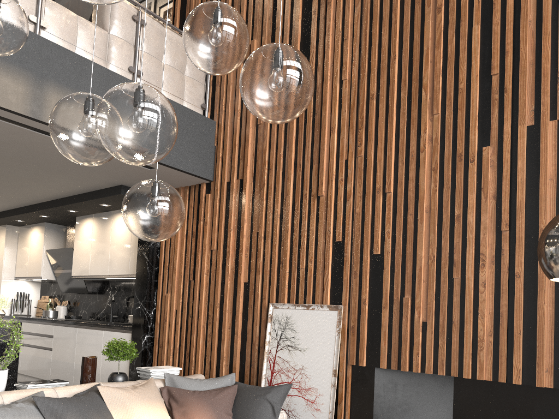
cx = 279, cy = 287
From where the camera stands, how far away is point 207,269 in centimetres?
468

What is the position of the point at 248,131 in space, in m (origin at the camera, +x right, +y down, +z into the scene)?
(-0.29, -1.45, 4.45)

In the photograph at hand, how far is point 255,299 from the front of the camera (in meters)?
4.25

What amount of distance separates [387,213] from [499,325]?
3.66ft

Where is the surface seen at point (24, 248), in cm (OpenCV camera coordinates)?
(-392, -60, 734)

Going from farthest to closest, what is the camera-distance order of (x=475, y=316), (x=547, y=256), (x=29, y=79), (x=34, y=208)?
(x=34, y=208)
(x=29, y=79)
(x=475, y=316)
(x=547, y=256)

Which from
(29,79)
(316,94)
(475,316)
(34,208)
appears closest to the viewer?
(475,316)

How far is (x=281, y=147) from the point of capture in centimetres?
421

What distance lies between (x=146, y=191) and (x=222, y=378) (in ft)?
7.82

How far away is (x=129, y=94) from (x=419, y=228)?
2.46 m

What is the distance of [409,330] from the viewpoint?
3362mm

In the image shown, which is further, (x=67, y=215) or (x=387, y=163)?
(x=67, y=215)

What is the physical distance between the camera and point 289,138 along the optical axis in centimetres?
415

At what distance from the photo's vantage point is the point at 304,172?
159 inches

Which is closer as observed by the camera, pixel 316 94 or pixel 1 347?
pixel 316 94

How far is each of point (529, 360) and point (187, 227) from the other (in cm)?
337

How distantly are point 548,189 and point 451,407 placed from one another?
1678mm

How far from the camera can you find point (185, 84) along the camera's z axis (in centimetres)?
455

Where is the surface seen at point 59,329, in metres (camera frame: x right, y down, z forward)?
(-2.82, 0.55, 6.13)

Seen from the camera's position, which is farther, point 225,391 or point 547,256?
point 225,391

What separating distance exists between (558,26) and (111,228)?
4896 mm

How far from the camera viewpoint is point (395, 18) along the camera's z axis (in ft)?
11.8

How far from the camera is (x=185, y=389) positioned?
362 centimetres
